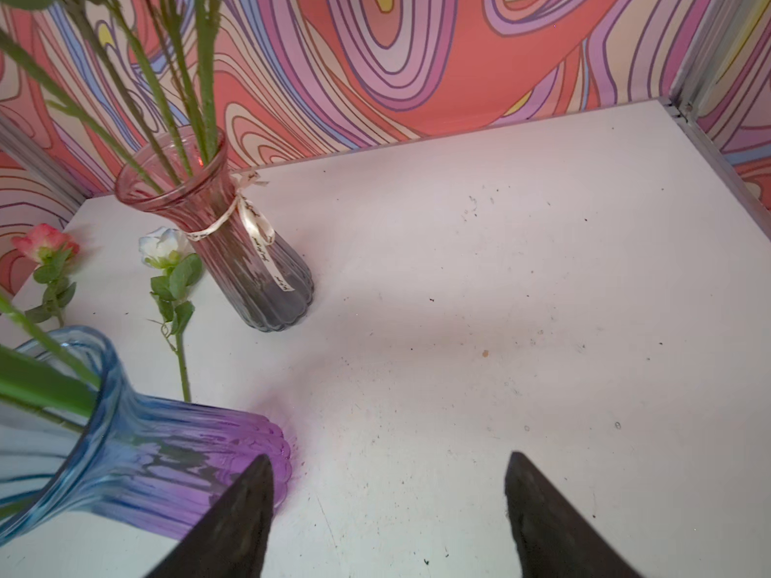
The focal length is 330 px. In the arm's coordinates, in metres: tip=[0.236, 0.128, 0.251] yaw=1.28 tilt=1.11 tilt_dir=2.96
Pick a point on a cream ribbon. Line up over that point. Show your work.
Cream ribbon: at (257, 227)
Going straight down, the gripper lands at: (442, 516)
Error right in the picture ≈ -0.143 m
Error up in the picture ≈ 0.219 m
Picture right, in the arm's axes = (cos(yaw), sin(yaw)) = (cos(1.28), sin(1.28)) = (0.287, 0.958)
Picture up, in the arm's axes = (-sin(yaw), cos(yaw)) = (-0.958, 0.287)
Move = error right × picture right + error up × picture up = -0.143 × (0.287, 0.958) + 0.219 × (-0.958, 0.287) = (-0.251, -0.074) m
Target = tip + move = (0.236, 0.128) + (-0.251, -0.074) = (-0.015, 0.054) m
Distance to move = √((-0.251)² + (-0.074)²) = 0.262 m
Lined up before moving (within 0.02 m)? 0.262 ≥ 0.02, so no
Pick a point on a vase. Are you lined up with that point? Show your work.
Vase: at (156, 457)
Going straight down, the gripper lands at: (442, 516)
Error right in the picture ≈ -0.156 m
Error up in the picture ≈ 0.024 m
Picture right, in the arm's axes = (cos(yaw), sin(yaw)) = (cos(1.28), sin(1.28)) = (0.287, 0.958)
Picture up, in the arm's axes = (-sin(yaw), cos(yaw)) = (-0.958, 0.287)
Move = error right × picture right + error up × picture up = -0.156 × (0.287, 0.958) + 0.024 × (-0.958, 0.287) = (-0.068, -0.143) m
Target = tip + move = (0.236, 0.128) + (-0.068, -0.143) = (0.168, -0.015) m
Distance to move = √((-0.068)² + (-0.143)²) = 0.158 m
Lined up (within 0.02 m)? 0.158 ≥ 0.02, so no
